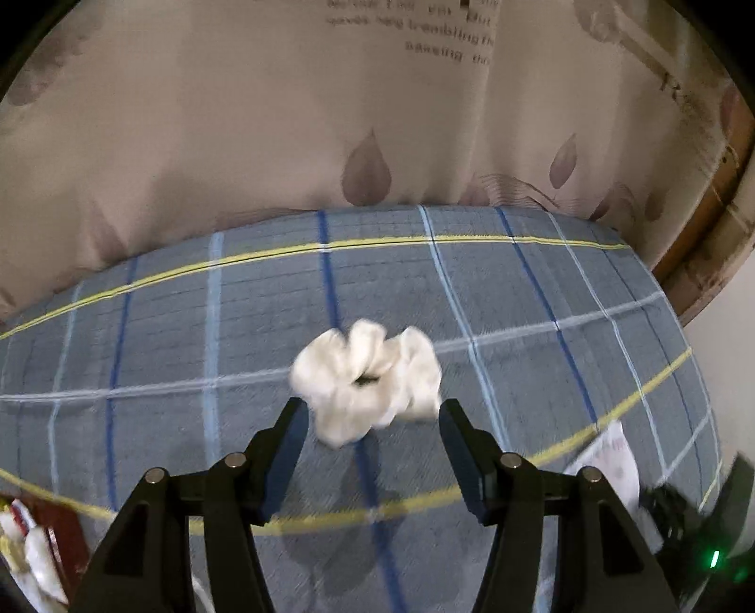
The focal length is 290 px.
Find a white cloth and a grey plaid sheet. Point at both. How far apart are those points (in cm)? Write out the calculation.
White cloth: pixel (402, 365), depth ≈ 17.3 cm
Grey plaid sheet: pixel (549, 330), depth ≈ 23.7 cm
Difference across the image ≈ 14.9 cm
Depth difference = 23.7 - 17.3 = 6.4 cm
Distance = sqrt(difference across the image^2 + depth difference^2) = sqrt(14.9^2 + 6.4^2) = 16.2 cm
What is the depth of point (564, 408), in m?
0.20
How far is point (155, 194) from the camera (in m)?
0.19
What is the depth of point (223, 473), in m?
0.07
